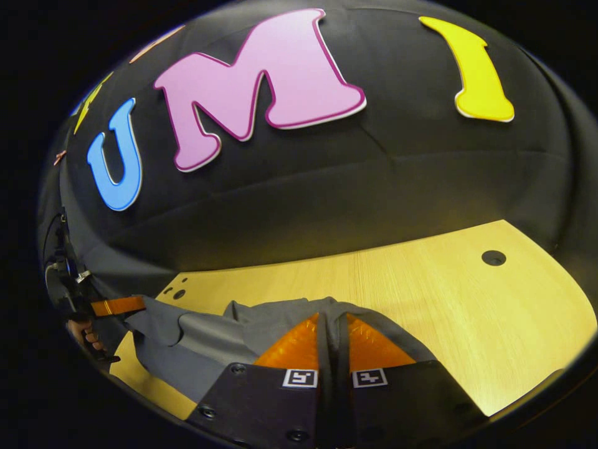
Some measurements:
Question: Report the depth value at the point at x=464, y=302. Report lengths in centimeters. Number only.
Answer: 20.3

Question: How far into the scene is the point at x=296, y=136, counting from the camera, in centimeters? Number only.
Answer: 28.2

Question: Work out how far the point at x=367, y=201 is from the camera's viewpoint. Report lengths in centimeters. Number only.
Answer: 34.4

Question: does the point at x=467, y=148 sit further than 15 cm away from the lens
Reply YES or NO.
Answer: YES.

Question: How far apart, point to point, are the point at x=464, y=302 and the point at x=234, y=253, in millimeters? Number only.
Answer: 512

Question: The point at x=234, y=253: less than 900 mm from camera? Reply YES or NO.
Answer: YES.

